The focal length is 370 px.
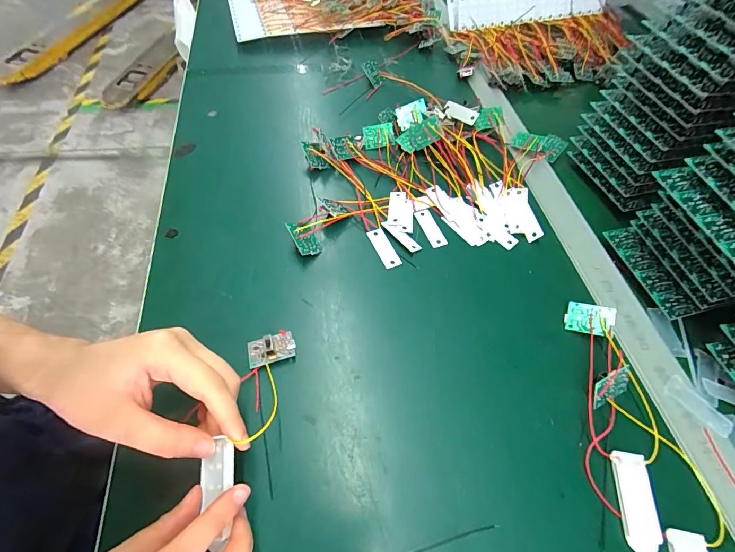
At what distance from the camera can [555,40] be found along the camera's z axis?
0.582 metres

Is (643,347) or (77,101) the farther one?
(77,101)

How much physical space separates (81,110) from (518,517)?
2.246 m

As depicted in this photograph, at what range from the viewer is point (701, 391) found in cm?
29.7

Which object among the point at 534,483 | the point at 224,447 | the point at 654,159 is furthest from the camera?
the point at 654,159

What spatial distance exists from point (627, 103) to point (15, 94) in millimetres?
2571

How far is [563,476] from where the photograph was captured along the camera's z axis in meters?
0.257

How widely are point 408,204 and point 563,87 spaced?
14.52 inches

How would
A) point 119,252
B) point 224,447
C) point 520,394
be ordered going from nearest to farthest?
point 224,447
point 520,394
point 119,252

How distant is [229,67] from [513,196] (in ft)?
1.453

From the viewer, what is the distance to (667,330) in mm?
335

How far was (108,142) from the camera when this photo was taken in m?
1.638

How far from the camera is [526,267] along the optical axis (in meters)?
0.356

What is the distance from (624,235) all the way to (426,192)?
207 millimetres

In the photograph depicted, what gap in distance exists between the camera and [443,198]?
399 mm

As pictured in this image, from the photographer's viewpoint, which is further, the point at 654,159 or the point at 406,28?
the point at 406,28

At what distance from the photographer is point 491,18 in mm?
604

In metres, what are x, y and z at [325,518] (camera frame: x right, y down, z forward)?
(-0.027, 0.156, 0.238)

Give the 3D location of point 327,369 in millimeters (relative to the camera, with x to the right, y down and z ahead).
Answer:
(-31, 74, 294)

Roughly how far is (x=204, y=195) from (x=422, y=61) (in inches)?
15.64

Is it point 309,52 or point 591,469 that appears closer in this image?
point 591,469

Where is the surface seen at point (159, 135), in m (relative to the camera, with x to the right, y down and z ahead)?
(-0.934, -0.631, 1.665)

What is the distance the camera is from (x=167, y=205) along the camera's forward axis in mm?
384
